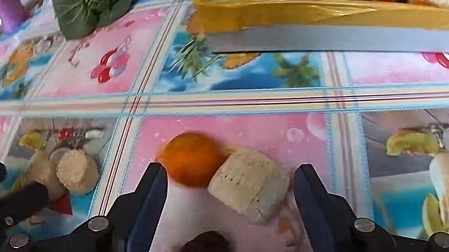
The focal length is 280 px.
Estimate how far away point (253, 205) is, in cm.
12.1
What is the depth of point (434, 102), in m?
0.157
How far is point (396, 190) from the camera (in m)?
0.129
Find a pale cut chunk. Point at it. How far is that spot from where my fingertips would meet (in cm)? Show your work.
Where the fingertips would meet: at (231, 173), depth ≈ 12.9 cm
Pale cut chunk: at (249, 185), depth ≈ 12.4 cm
Forward = object depth - fingertip depth = 12.4 - 12.9 = -0.5 cm
Right of the fingertips ≈ 0.8 cm
Down from the fingertips ≈ 0.5 cm
Straight-line distance = sqrt(forward^2 + right^2 + down^2) = sqrt((-0.5)^2 + 0.8^2 + 0.5^2) = 1.1 cm
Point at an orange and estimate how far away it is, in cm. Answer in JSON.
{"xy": [192, 157], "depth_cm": 14.4}
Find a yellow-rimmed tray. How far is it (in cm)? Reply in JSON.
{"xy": [326, 17], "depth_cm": 17.4}
